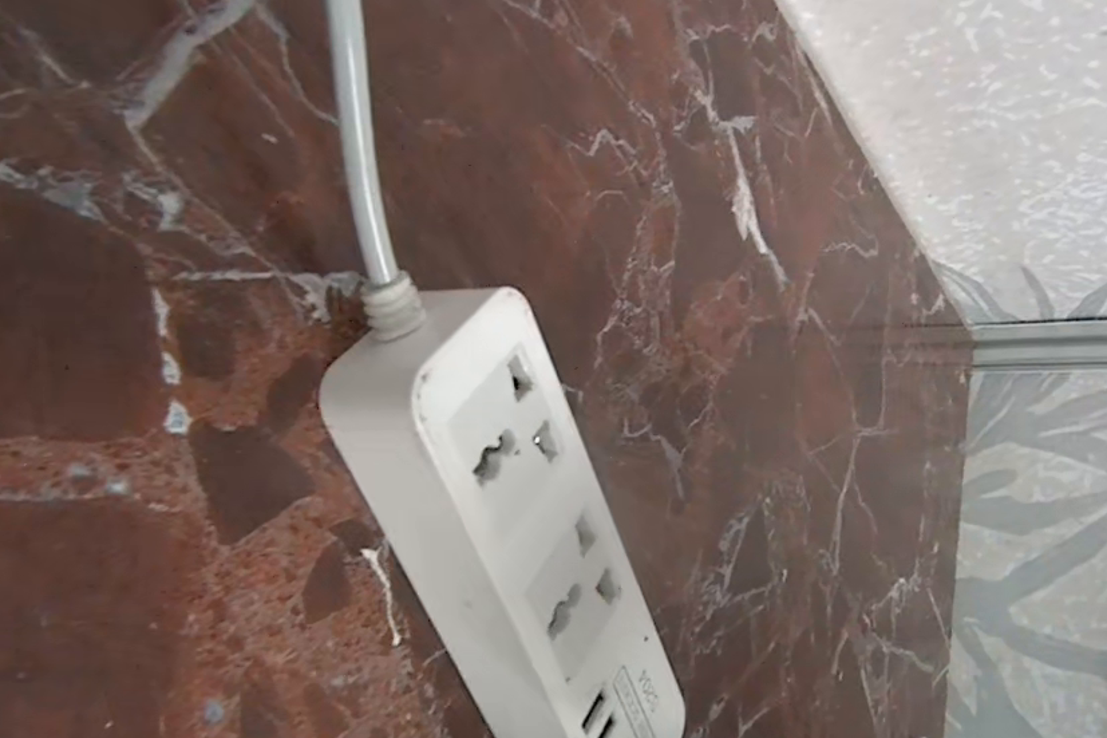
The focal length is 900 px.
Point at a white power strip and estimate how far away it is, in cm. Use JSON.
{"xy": [442, 403], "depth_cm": 20.4}
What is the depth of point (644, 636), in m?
0.275
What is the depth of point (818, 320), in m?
0.475
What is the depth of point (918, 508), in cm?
63.3
